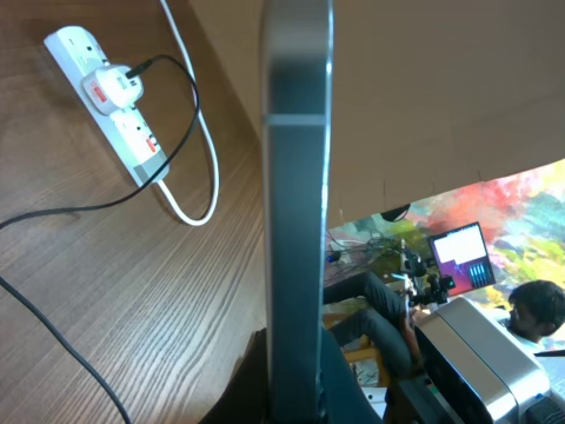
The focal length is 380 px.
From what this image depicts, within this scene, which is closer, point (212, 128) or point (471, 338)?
point (471, 338)

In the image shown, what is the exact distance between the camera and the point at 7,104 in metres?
0.39

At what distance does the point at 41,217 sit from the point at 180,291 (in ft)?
0.67

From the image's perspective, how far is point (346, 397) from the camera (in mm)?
61

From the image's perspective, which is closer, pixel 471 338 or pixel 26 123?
pixel 471 338

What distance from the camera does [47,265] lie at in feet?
1.23

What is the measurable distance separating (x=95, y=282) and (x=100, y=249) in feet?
0.12

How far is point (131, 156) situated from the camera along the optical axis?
493 millimetres

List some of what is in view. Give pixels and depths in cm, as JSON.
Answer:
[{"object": "black plug", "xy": [139, 70], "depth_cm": 46.0}, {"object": "phone", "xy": [297, 200], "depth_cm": 5.3}]

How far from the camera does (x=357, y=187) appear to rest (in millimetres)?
902

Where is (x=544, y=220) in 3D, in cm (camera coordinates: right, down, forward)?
(165.5, 5.6, 232.6)

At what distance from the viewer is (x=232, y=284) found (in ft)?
2.11

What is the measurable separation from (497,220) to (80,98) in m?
2.50

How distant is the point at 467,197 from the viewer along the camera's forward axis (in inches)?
91.87

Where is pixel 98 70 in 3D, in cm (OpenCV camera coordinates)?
(-20.7, -16.0, 43.6)

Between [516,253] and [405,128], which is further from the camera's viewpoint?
[516,253]

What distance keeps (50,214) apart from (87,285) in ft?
0.27

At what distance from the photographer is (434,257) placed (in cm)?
236.4
